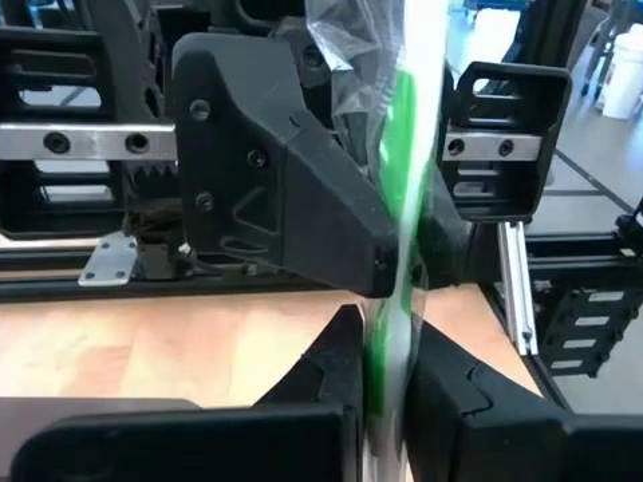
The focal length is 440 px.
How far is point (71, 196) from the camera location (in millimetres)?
143

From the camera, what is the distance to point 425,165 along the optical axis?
81 millimetres

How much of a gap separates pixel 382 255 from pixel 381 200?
0.01m

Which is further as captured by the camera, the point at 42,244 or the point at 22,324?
the point at 42,244

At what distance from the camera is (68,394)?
37.1 centimetres

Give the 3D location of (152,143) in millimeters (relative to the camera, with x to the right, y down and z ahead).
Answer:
(-49, -28, 128)

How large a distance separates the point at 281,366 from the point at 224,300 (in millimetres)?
110

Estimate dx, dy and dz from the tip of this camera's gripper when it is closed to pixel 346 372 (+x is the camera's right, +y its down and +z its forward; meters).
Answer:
(-0.010, 0.001, -0.039)

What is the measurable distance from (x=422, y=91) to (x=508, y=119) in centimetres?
9.9

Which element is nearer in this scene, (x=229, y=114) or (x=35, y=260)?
(x=229, y=114)

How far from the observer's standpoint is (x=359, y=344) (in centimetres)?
8.3

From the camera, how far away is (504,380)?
0.07 m

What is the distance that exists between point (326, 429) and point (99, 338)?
17.66 inches

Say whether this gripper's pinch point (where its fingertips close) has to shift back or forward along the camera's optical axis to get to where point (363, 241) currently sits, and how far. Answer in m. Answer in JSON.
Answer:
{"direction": "back", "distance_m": 0.035}

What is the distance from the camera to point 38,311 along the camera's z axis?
1.474 feet

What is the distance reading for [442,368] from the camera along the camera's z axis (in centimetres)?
7.1

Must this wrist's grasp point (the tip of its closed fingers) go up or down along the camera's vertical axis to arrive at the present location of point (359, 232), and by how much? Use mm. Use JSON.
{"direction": "up", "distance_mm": 22}

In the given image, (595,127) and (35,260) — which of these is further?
(595,127)

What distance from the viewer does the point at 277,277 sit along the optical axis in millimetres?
480

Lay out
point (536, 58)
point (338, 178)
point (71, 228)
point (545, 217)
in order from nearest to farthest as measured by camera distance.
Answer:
1. point (338, 178)
2. point (71, 228)
3. point (536, 58)
4. point (545, 217)

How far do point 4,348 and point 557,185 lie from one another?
2.78 meters

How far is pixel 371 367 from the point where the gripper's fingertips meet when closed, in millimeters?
28

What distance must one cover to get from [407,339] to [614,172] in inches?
129.21

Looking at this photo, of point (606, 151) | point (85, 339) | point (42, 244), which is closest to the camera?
point (85, 339)

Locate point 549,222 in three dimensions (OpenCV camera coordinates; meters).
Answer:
(1.183, -0.093, 2.197)

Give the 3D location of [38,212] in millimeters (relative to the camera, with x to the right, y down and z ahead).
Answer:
(-89, -9, 139)

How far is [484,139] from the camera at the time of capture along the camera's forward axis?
5.98 inches
